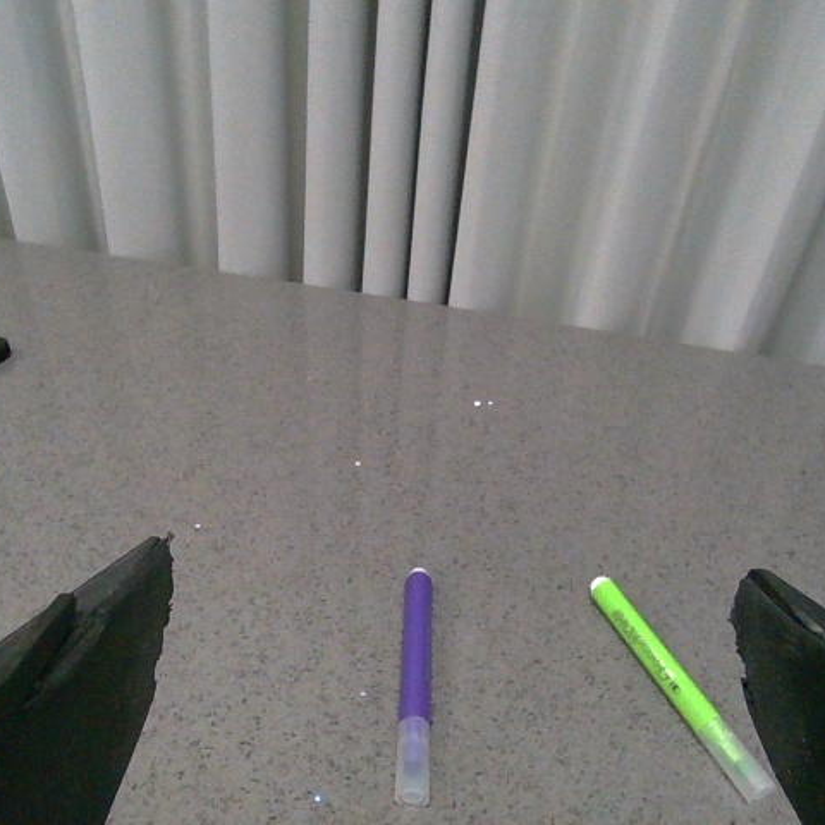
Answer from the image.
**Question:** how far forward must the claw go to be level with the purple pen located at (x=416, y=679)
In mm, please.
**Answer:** Something like 151 mm.

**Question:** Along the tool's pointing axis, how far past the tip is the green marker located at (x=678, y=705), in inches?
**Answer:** About 5.8 in, forward only.

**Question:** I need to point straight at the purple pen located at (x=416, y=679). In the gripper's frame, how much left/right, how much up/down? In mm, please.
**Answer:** In the end effector's frame, pointing the fingers straight at the purple pen located at (x=416, y=679) calls for a shift of 5 mm right and 209 mm down.

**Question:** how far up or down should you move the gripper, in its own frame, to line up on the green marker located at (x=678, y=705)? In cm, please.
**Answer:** The up/down offset of the green marker located at (x=678, y=705) from the tool axis, in the gripper's frame, is 22.4 cm down.

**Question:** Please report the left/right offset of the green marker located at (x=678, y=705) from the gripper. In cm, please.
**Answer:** For the green marker located at (x=678, y=705): 13.6 cm right.

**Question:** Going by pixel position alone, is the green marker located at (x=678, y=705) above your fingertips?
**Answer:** No.

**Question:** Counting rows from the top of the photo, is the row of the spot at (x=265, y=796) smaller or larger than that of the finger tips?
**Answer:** The row number is larger for the spot at (x=265, y=796).

